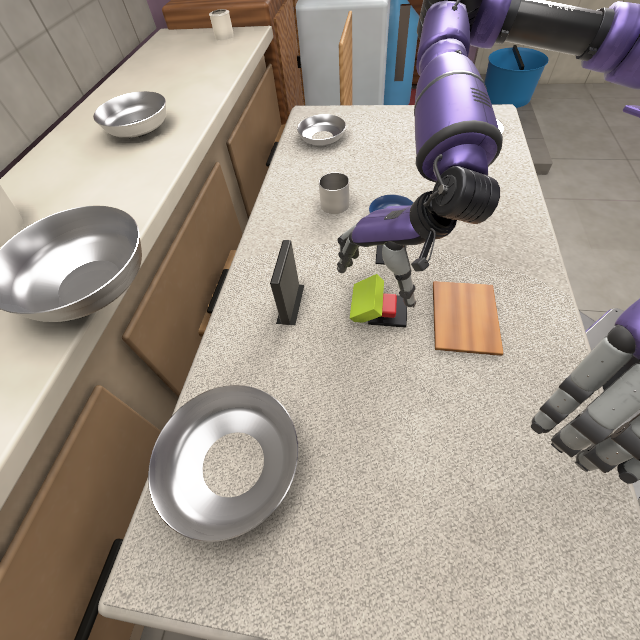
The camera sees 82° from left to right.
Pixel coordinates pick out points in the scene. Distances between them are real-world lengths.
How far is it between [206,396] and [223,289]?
15.05 inches

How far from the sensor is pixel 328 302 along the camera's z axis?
3.351ft

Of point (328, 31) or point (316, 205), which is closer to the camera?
point (316, 205)

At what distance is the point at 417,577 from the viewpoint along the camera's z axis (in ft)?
2.134

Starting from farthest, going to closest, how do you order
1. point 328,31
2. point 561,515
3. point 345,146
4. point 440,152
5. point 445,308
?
point 328,31 → point 345,146 → point 445,308 → point 561,515 → point 440,152

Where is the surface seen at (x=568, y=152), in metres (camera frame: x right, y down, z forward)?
(1.777, -1.198, 2.613)

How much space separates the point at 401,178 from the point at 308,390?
2.879 ft

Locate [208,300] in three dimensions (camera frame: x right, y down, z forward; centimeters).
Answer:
(-43.3, -7.6, 141.9)

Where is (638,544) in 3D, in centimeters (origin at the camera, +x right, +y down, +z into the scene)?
(57.0, 40.2, 65.4)

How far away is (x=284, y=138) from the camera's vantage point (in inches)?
60.71

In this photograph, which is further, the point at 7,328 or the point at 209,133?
the point at 209,133

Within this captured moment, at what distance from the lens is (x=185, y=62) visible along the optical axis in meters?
1.602

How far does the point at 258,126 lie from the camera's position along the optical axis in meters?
1.807

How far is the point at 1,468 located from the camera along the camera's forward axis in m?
0.632

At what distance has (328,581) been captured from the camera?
2.154 feet

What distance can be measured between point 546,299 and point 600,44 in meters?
0.552

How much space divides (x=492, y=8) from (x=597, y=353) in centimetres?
72.7

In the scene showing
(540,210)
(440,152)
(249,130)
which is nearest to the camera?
(440,152)

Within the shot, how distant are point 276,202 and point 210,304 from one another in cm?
44.7

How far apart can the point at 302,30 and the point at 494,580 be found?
276.3 cm

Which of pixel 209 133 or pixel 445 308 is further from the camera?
pixel 209 133

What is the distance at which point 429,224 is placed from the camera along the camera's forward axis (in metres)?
0.670

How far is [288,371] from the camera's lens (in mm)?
906
